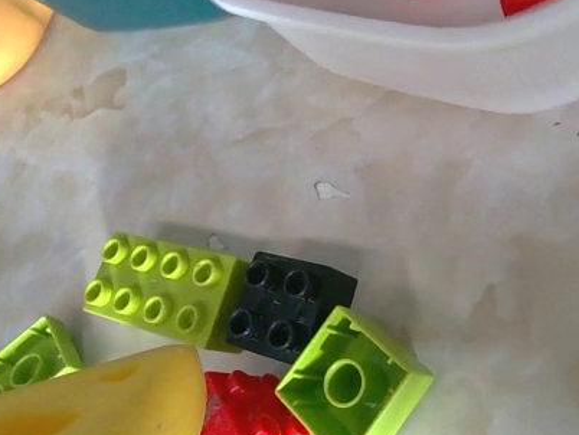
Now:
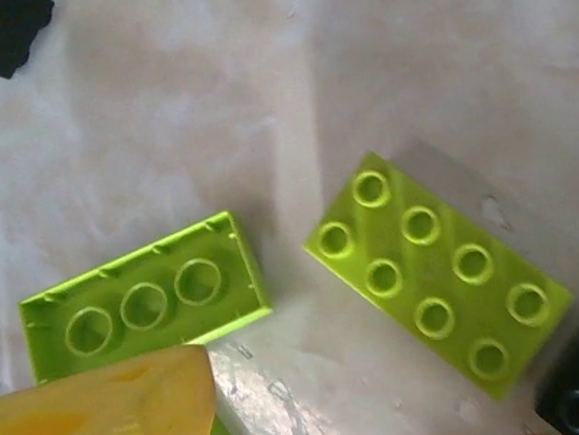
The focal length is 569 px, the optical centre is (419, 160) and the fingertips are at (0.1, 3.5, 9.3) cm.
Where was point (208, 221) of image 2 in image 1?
[32, 327]
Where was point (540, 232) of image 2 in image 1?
[242, 241]
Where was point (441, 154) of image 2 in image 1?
[180, 223]
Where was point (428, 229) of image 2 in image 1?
[145, 257]
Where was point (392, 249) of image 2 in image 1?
[132, 283]
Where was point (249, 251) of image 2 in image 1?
[65, 337]
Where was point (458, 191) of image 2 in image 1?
[192, 239]
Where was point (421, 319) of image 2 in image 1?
[146, 314]
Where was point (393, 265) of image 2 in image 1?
[128, 290]
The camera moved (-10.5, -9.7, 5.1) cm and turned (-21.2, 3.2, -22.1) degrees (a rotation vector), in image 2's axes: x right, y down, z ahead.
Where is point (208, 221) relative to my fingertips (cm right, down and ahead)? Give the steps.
In image 1: (32, 327)
Lens distortion: small
Corrected for the turn = (32, 327) rotated by (21.2, -3.2, 22.1) degrees = (-15, -52)
Parallax in y = -52 - 221 = -273 px
Pixels from centre = -52 - 160 = -212 px
Depth = (focal length × move down - pixels from centre × move ahead) / parallax = (569 × (-9.7) - (-212) × 5.1) / (-273) = (-5519.3 - (-1081.2)) / (-273) = -4438.1 / (-273) = 16.3 cm
Right of the camera = (x - centre x) × depth / focal length = (208 - 419) × 16.3 / 569 = -6.0 cm
Down from the camera = (y - centre y) × depth / focal length = (221 - 160) × 16.3 / 569 = 1.7 cm
From the fingertips = (right, down, depth) - fingertips = (-6.0, 1.7, 16.3) - (0.1, 3.5, 9.3) = (-6.1, -1.8, 7.0) cm
Would the fingertips close on that exact spot? no
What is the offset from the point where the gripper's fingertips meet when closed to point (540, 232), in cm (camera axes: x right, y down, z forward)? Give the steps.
In image 1: (242, 241)
Lens distortion: small
Corrected for the turn = (242, 241) rotated by (21.2, -3.2, 22.1) degrees = (223, -52)
Parallax in x = 223 - 540 = -317 px
Pixels from centre = 223 - 419 = -196 px
Depth = (focal length × move right - pixels from centre × move ahead) / parallax = (569 × (-10.5) - (-196) × 5.1) / (-317) = (-5974.5 - (-999.6)) / (-317) = -4974.9 / (-317) = 15.7 cm
Right of the camera = (x - centre x) × depth / focal length = (540 - 419) × 15.7 / 569 = 3.3 cm
Down from the camera = (y - centre y) × depth / focal length = (232 - 160) × 15.7 / 569 = 2.0 cm
From the fingertips = (right, down, depth) - fingertips = (3.3, 2.0, 15.7) - (0.1, 3.5, 9.3) = (3.2, -1.5, 6.4) cm
Would the fingertips close on that exact spot? no
